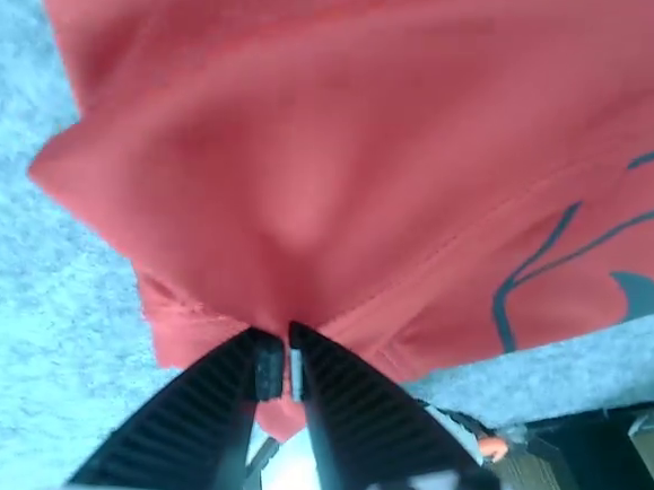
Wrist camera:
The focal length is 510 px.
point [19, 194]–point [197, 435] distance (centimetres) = 7
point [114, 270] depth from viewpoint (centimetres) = 13
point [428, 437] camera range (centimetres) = 9
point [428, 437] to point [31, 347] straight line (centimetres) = 11
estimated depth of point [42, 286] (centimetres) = 13
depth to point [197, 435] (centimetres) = 9
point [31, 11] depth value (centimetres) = 9
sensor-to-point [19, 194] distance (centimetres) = 11
